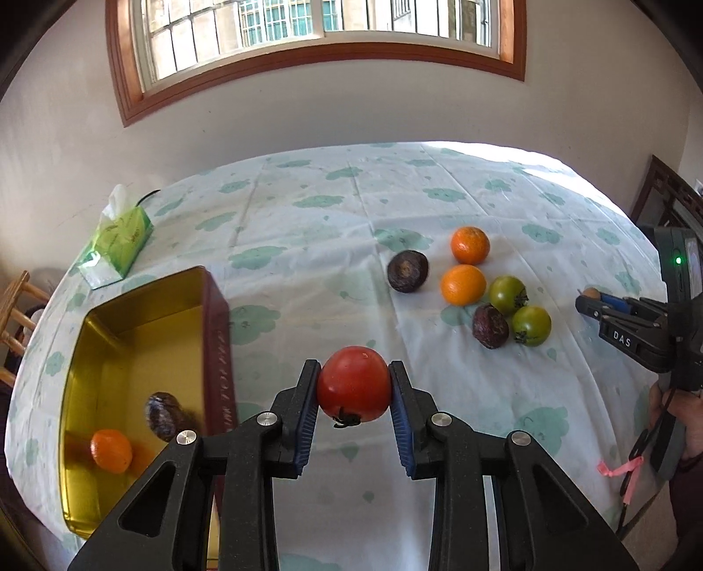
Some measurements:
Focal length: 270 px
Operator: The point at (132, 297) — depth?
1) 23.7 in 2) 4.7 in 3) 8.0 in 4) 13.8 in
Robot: 3)
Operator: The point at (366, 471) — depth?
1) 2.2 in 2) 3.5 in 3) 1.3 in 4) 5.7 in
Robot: 4)
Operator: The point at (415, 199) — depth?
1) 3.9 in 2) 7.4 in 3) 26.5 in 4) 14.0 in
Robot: 4)
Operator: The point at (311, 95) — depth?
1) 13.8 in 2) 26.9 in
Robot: 2)
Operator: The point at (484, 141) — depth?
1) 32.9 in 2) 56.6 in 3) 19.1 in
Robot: 1)
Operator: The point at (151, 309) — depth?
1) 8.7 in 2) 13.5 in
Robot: 1)
